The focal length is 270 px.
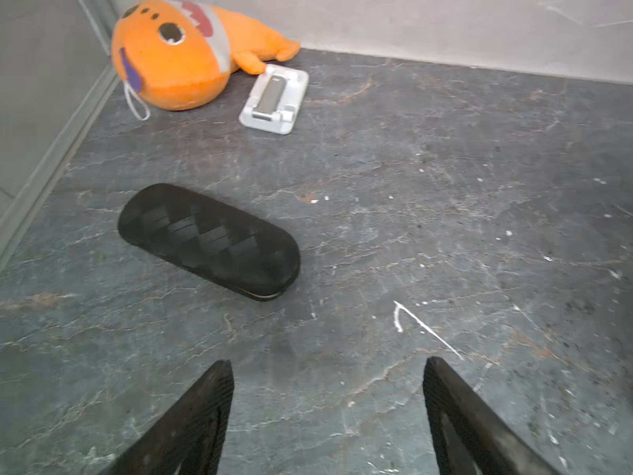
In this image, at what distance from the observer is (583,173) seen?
324mm

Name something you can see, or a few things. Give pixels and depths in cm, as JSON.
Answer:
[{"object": "black oval case", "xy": [209, 240], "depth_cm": 21.9}, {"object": "orange plush toy", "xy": [171, 62], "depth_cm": 26.1}, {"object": "white stand", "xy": [276, 97], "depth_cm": 32.0}]

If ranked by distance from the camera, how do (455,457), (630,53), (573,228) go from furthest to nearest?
(630,53), (573,228), (455,457)

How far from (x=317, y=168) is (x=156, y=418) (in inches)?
9.80

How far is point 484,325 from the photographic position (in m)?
0.235

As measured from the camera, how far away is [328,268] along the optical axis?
0.828 feet

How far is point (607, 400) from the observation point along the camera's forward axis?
0.701 ft

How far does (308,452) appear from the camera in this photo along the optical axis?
193mm

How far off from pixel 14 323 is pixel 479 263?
404mm

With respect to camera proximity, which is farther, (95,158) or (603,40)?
(603,40)

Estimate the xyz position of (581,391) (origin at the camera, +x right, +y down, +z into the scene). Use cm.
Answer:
(22.1, 12.0, 21.6)

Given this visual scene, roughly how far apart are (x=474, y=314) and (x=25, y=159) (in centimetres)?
50.8

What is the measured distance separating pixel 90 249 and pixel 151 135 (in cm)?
13.5

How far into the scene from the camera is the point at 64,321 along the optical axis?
22.4cm

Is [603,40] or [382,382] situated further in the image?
[603,40]

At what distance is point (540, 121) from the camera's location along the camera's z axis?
1.195ft

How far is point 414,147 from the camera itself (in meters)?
0.326

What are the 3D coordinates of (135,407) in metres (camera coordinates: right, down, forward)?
(-0.129, 0.113, 0.201)
